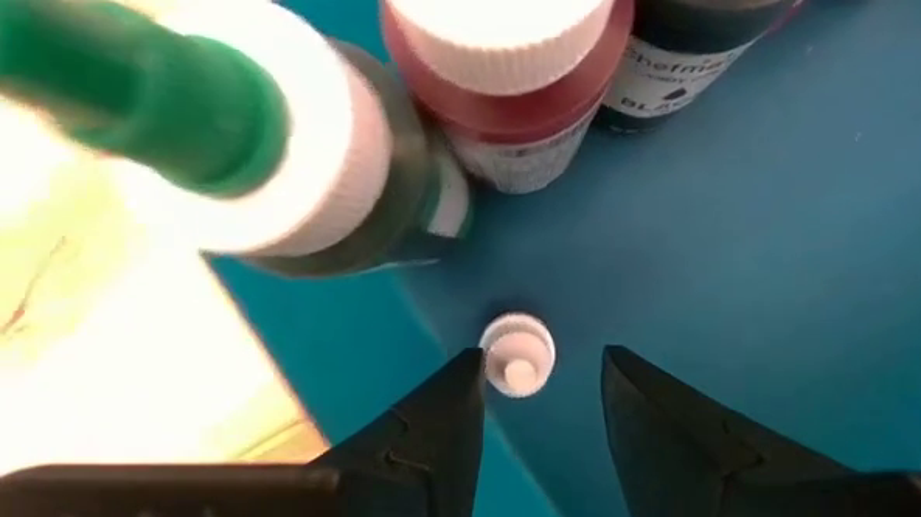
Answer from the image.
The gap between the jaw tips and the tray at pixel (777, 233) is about 8.4 centimeters.
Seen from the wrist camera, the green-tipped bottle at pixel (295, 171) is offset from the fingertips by 3.1 centimeters left.
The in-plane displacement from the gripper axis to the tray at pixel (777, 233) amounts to 6.9 centimeters right and 2.0 centimeters up.
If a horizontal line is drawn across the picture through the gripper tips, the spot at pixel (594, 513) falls below it.
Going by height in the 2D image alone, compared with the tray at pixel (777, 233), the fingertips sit lower.
